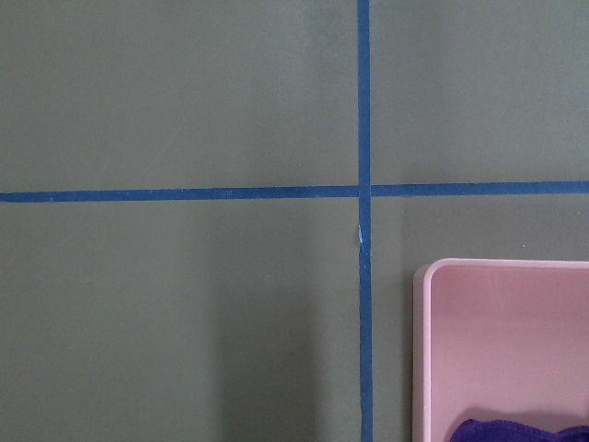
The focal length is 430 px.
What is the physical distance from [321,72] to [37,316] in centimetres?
34.5

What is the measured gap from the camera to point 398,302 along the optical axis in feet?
1.17

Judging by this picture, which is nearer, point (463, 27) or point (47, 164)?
point (463, 27)

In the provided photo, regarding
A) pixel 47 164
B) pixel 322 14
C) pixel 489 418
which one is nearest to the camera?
pixel 489 418

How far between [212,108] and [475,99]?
0.23 m

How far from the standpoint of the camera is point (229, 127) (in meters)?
0.38

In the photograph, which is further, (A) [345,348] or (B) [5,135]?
(B) [5,135]

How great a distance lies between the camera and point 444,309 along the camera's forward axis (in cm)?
35.1

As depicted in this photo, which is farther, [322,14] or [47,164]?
[47,164]

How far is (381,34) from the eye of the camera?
368 mm

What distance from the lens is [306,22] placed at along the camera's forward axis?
377mm

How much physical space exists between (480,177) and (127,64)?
0.33 meters

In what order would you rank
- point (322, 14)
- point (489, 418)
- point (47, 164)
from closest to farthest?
point (489, 418) < point (322, 14) < point (47, 164)

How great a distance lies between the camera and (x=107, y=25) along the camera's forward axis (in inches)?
15.79

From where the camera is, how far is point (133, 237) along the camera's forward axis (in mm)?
389

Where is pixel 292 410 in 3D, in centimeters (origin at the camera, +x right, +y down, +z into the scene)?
(-0.3, 16.3, 36.5)

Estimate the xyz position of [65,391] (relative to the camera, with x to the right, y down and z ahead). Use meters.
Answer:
(-0.211, 0.158, 0.390)

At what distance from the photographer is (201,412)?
374 mm

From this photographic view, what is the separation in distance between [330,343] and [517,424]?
0.16 m

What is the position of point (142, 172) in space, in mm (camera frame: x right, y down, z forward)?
(-141, -43, 390)

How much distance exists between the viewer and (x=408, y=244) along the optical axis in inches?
14.10

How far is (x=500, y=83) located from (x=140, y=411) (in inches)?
16.60

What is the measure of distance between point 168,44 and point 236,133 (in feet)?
0.35
